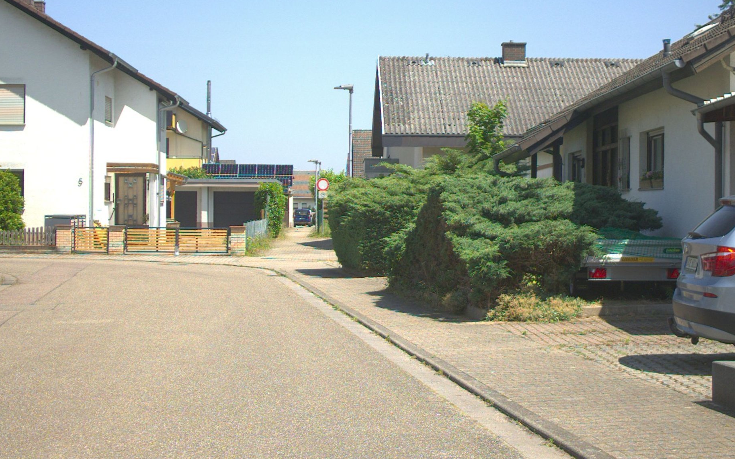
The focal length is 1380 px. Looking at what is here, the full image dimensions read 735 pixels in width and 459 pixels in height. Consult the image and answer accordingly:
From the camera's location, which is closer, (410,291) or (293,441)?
(293,441)

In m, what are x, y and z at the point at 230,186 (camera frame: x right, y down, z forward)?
(-6.63, -2.09, 66.75)

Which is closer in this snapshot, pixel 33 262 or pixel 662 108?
pixel 662 108

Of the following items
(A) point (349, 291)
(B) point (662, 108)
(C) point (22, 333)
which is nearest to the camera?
(C) point (22, 333)

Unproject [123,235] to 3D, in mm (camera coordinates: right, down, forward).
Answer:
(-7455, 171, 42163)

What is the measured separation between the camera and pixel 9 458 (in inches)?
331

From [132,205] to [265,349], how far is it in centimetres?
3644

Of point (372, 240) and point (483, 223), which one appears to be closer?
point (483, 223)

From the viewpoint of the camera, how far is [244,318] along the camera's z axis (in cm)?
1886

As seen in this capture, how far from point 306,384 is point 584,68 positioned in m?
41.2

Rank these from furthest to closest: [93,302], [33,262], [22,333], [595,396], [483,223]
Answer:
[33,262], [93,302], [483,223], [22,333], [595,396]

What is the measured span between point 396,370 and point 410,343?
2.34 m

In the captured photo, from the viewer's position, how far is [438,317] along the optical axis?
19394 mm

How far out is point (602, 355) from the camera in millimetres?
14244

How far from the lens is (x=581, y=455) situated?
8.81 m

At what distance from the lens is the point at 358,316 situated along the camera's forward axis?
1991 centimetres

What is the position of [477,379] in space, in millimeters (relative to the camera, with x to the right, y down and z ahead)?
(987, 1345, 12418)

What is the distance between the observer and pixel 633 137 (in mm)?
25640

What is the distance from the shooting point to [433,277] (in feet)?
73.9

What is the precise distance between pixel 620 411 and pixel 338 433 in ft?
7.71

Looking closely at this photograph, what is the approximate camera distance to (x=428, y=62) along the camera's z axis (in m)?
51.8

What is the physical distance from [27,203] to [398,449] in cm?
3601

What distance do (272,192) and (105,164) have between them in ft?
52.0
